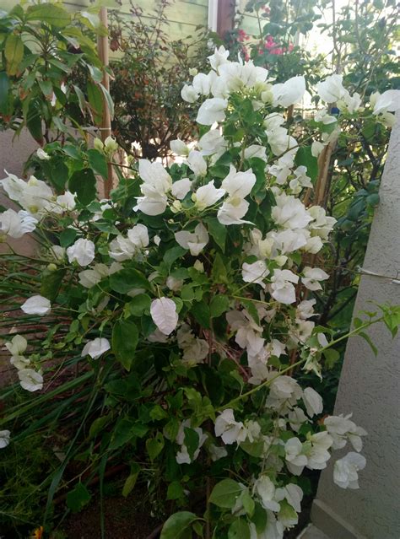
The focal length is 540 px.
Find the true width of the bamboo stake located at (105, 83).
around 0.018 metres
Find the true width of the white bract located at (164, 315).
around 0.028 metres
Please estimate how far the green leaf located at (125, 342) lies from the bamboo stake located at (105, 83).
around 0.771 metres
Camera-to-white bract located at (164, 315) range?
around 0.620 metres
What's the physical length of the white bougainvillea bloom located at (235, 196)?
around 0.064 metres
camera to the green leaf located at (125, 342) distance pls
around 0.649 metres
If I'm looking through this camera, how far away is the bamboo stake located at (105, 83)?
around 1.221 metres
